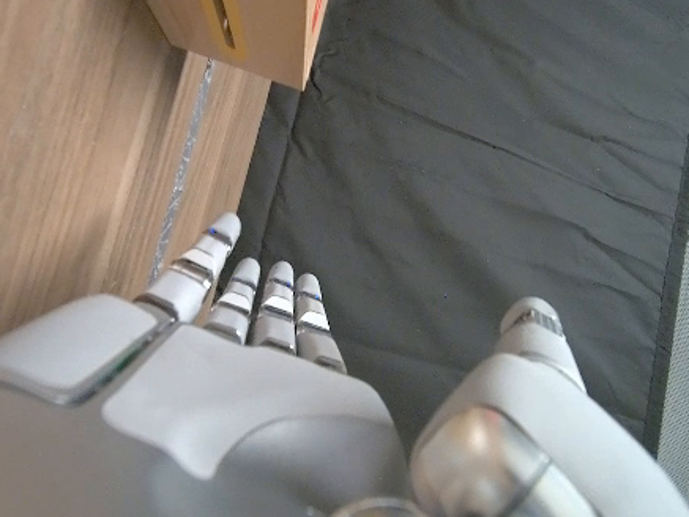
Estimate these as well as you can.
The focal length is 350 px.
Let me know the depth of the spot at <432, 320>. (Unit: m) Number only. 0.615
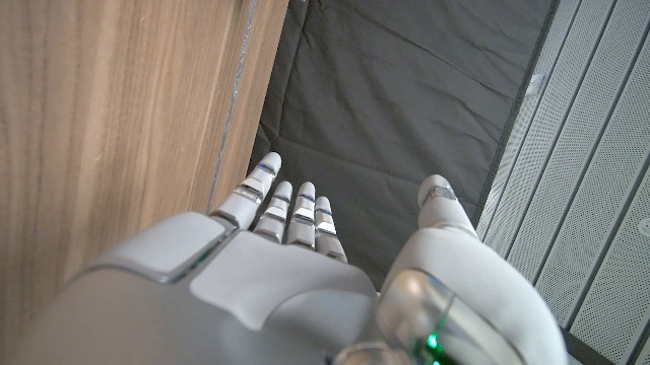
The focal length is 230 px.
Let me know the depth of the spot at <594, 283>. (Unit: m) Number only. 1.033
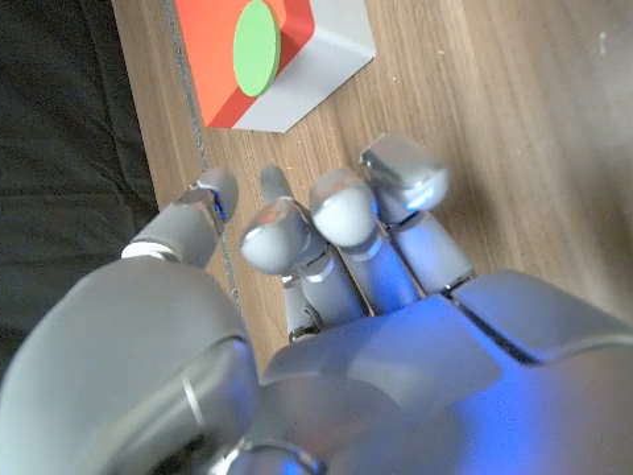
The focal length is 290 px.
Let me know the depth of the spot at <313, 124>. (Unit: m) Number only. 0.258
